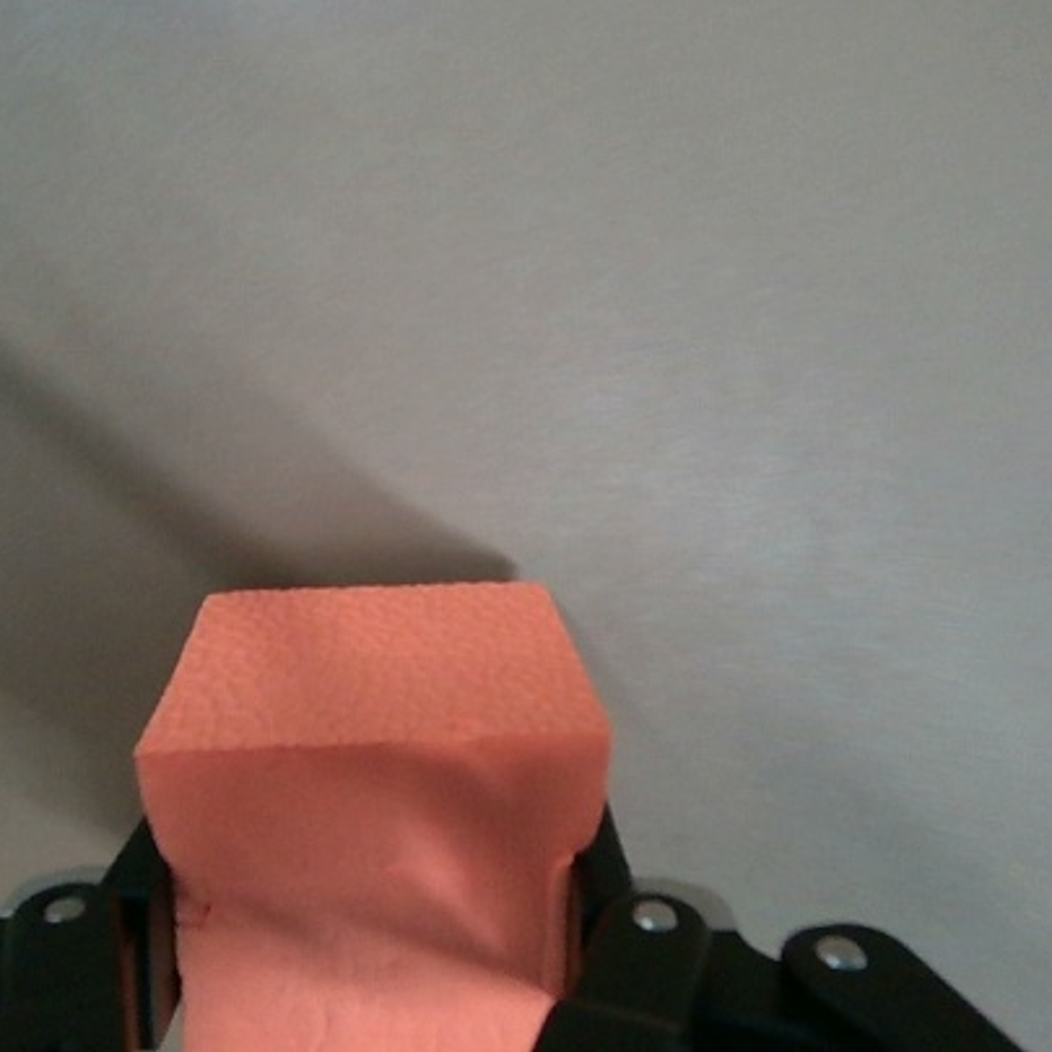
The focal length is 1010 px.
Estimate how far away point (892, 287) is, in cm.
18.3
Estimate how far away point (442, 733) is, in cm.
12.4
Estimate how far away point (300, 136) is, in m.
0.166
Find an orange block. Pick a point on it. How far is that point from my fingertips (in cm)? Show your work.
Where the fingertips would meet: pixel (386, 861), depth ~ 16.4 cm
Orange block: pixel (375, 762), depth ~ 12.3 cm
Forward = object depth - fingertip depth = 12.3 - 16.4 = -4.1 cm
Right of the fingertips ~ 0.1 cm
Down from the fingertips ~ -2.8 cm
Straight-line distance = sqrt(forward**2 + right**2 + down**2) = sqrt((-4.1)**2 + 0.1**2 + (-2.8)**2) = 5.0 cm
